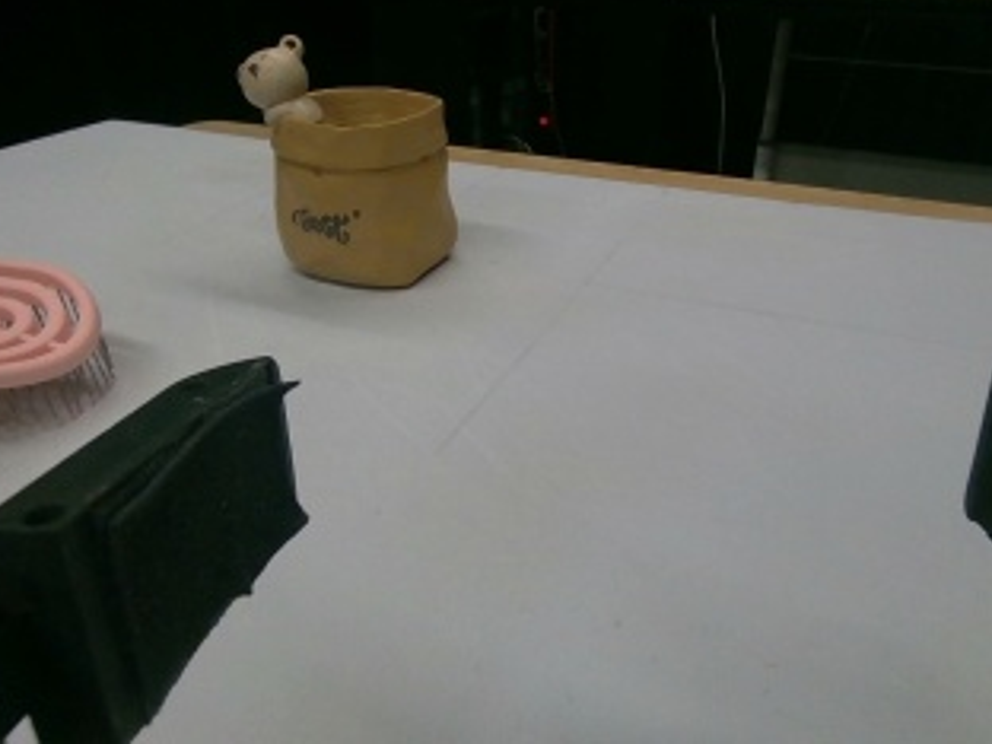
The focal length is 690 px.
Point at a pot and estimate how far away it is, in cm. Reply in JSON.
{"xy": [364, 189], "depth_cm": 29.8}
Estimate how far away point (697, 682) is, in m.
0.158
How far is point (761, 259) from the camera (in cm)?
35.4
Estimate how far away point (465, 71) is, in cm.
166.5
